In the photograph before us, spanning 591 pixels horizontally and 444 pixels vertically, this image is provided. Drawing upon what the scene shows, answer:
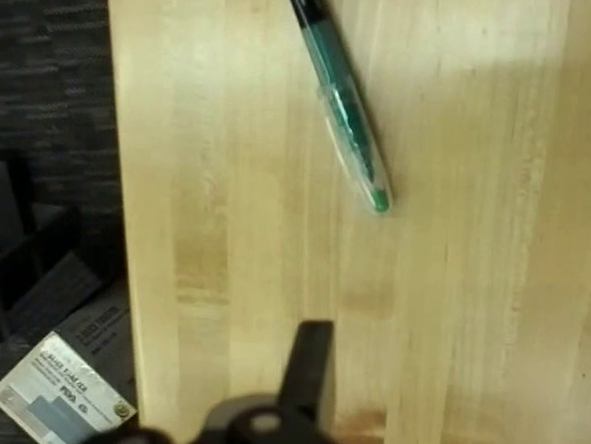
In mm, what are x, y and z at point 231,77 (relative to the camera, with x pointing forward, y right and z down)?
(310, -25, -59)

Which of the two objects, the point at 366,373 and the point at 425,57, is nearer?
the point at 425,57

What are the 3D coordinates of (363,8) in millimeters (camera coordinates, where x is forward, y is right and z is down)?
(279, 26, -80)

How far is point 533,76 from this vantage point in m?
0.26

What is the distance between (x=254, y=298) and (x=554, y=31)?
17.5 centimetres

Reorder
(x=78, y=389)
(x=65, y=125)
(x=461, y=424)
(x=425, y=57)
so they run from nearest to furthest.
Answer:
1. (x=425, y=57)
2. (x=461, y=424)
3. (x=78, y=389)
4. (x=65, y=125)

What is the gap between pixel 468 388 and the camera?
1.041 feet

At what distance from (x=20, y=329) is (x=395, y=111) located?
126.9cm

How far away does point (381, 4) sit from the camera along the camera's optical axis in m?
0.28

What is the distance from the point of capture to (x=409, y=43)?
0.909ft

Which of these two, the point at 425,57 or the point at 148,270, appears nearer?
the point at 425,57

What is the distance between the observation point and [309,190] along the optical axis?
31.3cm

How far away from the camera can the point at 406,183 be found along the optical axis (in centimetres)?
29.6

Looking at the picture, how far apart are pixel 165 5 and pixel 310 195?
0.10 m

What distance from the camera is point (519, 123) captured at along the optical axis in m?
0.27

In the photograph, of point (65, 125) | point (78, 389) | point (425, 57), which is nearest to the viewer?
point (425, 57)

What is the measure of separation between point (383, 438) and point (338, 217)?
113 millimetres

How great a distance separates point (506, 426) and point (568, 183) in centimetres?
11.8

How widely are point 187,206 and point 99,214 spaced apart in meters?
1.32

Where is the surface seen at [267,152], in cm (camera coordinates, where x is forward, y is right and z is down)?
(31.5, -1.1, -2.9)

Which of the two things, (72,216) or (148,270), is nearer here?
(148,270)

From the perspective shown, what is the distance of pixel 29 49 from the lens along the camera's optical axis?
1532mm

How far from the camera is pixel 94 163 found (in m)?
1.57
